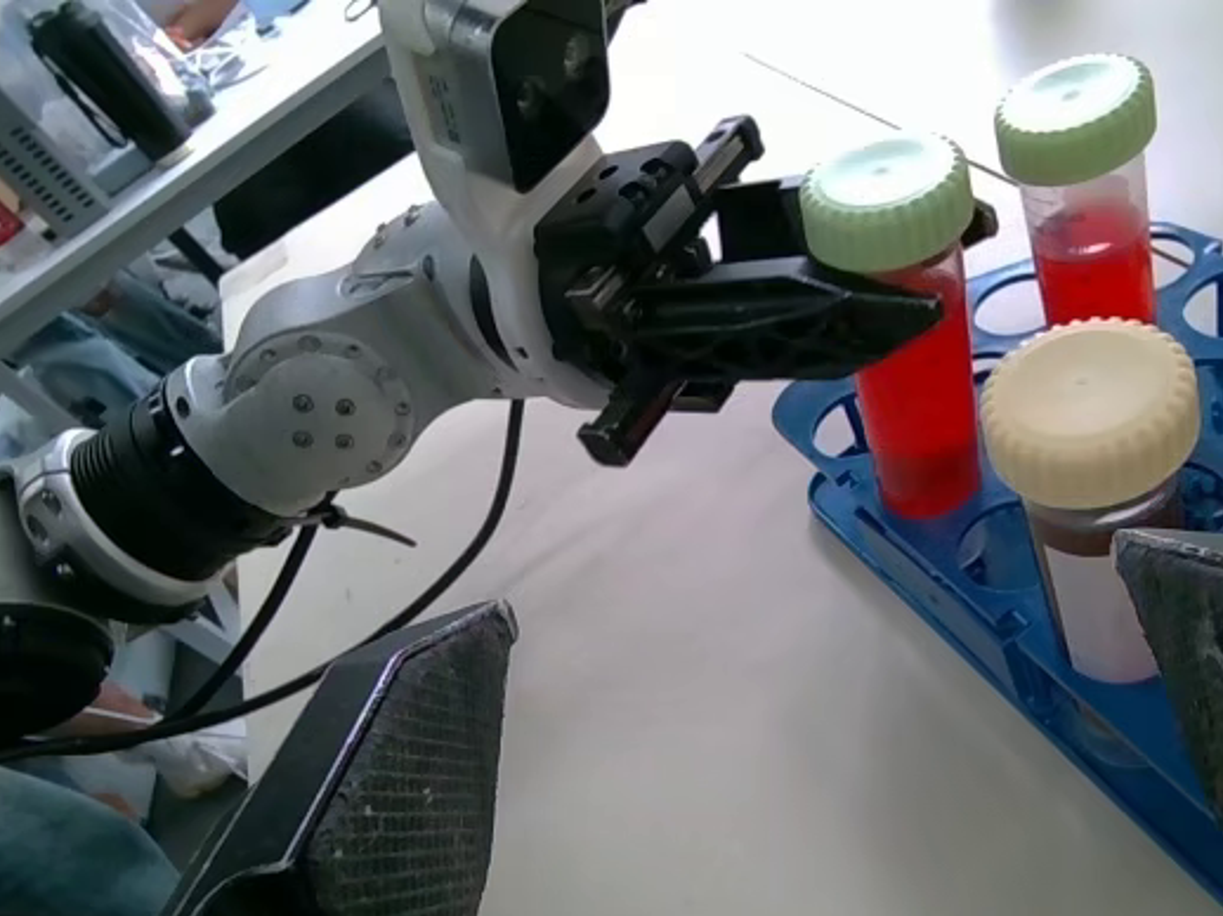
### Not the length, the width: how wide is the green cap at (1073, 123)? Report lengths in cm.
About 3.3 centimeters

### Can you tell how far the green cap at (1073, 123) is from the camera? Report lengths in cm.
About 19.6 centimeters

